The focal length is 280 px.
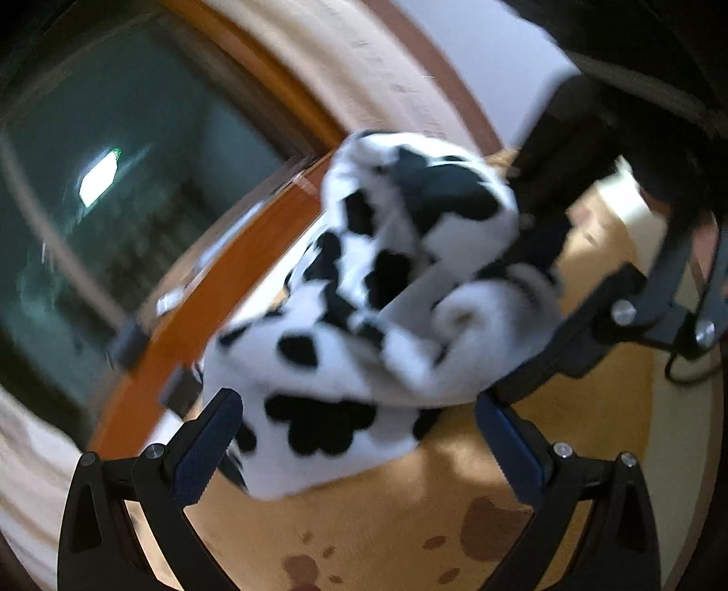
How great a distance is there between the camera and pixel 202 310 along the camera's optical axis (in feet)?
1.847

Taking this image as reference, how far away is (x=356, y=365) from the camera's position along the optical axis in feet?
0.429

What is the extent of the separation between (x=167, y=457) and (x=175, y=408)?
59.0cm

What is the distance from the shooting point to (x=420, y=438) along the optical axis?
164mm

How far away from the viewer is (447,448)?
0.149 meters

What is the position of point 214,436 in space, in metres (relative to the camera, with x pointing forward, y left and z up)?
(0.081, 0.051, -0.045)

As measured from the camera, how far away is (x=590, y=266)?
15.0cm

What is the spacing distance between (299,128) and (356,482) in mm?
911

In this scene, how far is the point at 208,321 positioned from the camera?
1.875 feet

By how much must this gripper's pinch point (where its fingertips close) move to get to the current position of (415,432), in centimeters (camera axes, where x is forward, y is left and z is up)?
(3.2, -3.6, -4.4)

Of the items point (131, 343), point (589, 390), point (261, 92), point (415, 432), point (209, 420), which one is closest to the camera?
point (209, 420)

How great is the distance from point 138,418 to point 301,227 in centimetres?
65.1

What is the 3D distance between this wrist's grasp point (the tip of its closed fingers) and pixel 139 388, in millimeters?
610

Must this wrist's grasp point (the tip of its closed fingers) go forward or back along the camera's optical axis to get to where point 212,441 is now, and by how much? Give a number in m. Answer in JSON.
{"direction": "back", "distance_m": 0.052}

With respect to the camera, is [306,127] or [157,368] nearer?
[157,368]

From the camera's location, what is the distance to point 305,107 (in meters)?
0.676

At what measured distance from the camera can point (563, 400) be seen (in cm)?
11.9

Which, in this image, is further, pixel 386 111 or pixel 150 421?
pixel 386 111

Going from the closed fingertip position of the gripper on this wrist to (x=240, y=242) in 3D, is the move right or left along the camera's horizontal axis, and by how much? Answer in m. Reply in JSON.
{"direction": "left", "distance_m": 0.289}

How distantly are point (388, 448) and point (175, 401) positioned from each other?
0.549 metres

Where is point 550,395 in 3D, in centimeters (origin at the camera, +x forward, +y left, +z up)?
(12.8, -10.9, -5.0)

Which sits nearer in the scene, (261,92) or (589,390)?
(589,390)

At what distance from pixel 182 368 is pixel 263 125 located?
2.500 feet

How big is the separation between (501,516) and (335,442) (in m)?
0.108

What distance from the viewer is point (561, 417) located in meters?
0.114

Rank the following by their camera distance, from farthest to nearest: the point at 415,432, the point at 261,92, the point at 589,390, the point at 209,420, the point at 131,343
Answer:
1. the point at 261,92
2. the point at 131,343
3. the point at 415,432
4. the point at 589,390
5. the point at 209,420

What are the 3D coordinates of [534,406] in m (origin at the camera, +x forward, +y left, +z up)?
(0.130, -0.100, -0.056)
